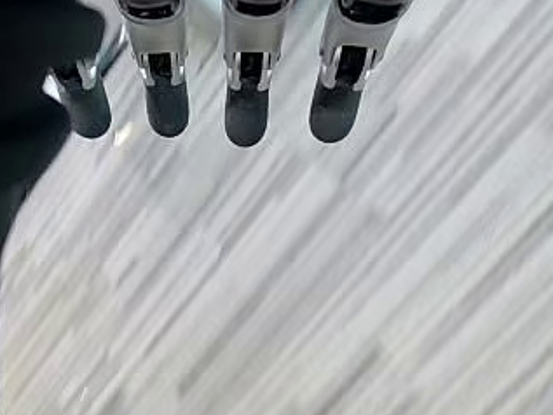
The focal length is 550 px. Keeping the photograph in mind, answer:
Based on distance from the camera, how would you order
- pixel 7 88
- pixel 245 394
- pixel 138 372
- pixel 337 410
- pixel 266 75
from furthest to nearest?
1. pixel 138 372
2. pixel 245 394
3. pixel 337 410
4. pixel 266 75
5. pixel 7 88

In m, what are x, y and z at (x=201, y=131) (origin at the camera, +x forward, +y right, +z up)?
(1.052, -0.144, 0.143)

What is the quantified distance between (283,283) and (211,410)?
0.716 feet

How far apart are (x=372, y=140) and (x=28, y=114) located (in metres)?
0.766

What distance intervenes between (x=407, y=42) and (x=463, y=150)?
20.7 cm

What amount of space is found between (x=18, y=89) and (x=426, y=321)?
0.643 meters

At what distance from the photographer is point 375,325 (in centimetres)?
69.0

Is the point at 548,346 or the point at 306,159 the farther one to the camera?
the point at 306,159

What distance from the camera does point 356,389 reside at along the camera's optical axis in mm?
669

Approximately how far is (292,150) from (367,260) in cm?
24.3

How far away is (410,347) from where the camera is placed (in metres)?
0.653

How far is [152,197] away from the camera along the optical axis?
3.524 ft

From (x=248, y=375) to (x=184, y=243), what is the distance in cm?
29.0

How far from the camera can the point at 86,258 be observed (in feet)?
3.760

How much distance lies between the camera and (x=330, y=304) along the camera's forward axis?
0.739 meters

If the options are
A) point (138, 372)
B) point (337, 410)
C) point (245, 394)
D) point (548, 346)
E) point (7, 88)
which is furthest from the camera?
point (138, 372)

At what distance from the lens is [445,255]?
2.213 feet

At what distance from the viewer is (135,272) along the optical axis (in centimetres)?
102.2

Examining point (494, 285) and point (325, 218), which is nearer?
point (494, 285)

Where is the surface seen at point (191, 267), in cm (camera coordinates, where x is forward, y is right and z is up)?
(93.5, -14.7, -10.4)

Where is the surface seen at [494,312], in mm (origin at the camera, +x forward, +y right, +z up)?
(617, 229, -114)

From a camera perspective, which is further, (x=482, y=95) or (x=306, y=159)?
(x=306, y=159)

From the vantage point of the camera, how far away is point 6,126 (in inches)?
2.33
